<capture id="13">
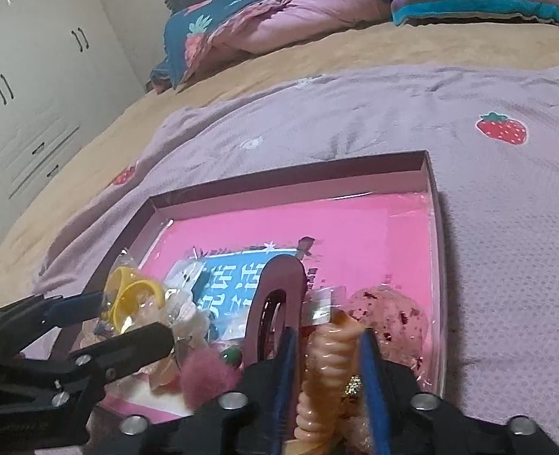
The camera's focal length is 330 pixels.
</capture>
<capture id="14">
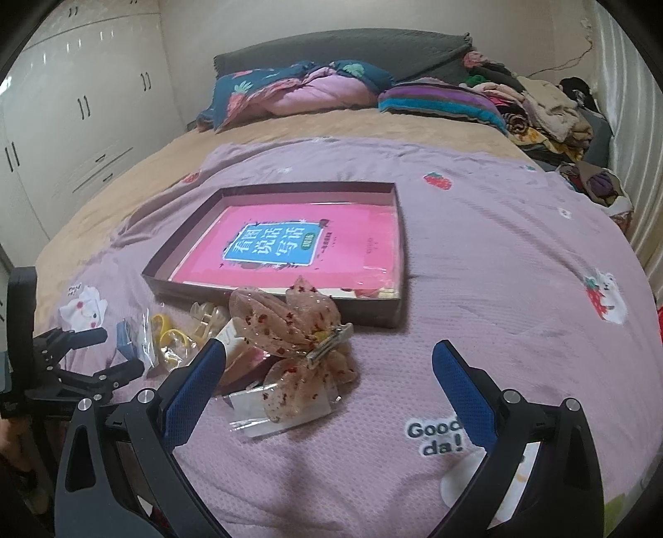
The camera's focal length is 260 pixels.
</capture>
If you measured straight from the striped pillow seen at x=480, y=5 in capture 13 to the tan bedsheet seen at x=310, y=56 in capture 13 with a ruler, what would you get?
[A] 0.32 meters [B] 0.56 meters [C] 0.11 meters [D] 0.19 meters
B
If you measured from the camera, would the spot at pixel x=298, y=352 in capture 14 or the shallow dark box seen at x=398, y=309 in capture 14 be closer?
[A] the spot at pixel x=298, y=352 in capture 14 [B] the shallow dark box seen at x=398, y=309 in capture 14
A
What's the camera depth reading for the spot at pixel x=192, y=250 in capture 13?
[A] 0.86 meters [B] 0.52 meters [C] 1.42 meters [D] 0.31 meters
D
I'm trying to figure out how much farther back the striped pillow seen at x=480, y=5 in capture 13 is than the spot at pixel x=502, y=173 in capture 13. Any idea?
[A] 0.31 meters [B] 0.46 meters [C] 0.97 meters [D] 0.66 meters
B
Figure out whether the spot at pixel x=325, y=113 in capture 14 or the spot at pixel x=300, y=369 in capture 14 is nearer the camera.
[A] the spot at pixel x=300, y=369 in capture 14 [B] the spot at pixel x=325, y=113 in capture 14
A
